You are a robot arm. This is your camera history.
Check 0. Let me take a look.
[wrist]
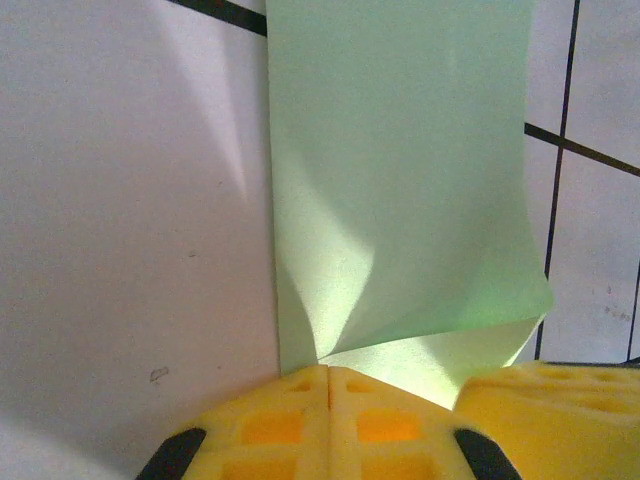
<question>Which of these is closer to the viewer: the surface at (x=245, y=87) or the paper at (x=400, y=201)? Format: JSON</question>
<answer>{"answer": "surface at (x=245, y=87)"}</answer>
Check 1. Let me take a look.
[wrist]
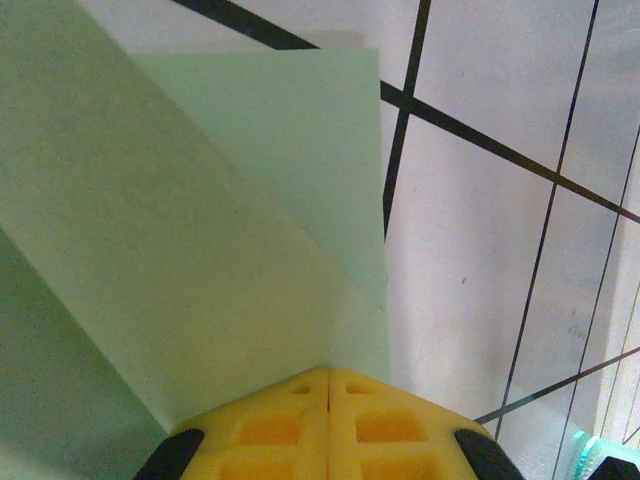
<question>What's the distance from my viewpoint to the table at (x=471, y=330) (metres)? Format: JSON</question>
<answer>{"answer_m": 0.136}</answer>
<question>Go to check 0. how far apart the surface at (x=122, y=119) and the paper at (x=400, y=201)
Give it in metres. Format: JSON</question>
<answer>{"answer_m": 0.067}</answer>
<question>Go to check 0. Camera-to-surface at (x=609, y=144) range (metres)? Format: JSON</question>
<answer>{"answer_m": 0.173}</answer>
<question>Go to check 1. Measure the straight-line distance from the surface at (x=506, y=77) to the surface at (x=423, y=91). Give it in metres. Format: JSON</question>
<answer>{"answer_m": 0.042}</answer>
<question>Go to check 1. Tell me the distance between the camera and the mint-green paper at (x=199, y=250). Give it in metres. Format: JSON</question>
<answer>{"answer_m": 0.067}</answer>
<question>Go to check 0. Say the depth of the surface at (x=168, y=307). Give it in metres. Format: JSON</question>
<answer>{"answer_m": 0.073}</answer>
